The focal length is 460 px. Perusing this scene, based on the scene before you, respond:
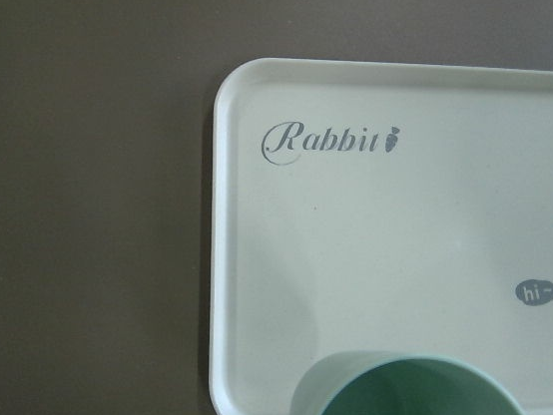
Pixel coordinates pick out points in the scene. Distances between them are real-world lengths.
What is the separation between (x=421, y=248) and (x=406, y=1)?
16.3 cm

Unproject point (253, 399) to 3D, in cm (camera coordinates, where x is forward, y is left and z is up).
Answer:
(26.2, 1.3, -10.9)

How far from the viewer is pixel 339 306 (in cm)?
27.6

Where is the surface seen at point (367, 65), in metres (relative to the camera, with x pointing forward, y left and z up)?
(0.290, -0.056, 0.088)

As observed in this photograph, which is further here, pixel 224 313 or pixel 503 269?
pixel 503 269

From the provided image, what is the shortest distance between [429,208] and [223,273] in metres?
0.134

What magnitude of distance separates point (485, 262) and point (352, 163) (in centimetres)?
10.4

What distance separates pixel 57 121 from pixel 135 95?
47mm

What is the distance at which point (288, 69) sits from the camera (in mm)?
285

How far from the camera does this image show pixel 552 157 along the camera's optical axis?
1.012 feet

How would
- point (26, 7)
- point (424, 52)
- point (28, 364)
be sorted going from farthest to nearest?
point (424, 52), point (26, 7), point (28, 364)

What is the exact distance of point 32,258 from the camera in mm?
257

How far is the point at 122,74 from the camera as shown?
278mm

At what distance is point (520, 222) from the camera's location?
0.299 m

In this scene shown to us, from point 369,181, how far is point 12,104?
21.7 cm

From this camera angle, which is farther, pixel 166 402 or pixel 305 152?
pixel 305 152

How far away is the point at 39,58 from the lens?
0.272m

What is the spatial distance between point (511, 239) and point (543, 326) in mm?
57

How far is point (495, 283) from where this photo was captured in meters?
0.291

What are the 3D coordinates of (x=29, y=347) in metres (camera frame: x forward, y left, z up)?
(0.250, 0.136, -0.077)

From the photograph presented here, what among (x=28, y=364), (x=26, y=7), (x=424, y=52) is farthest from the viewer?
(x=424, y=52)

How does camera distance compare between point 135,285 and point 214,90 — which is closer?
point 135,285

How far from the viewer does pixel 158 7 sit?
28.7cm
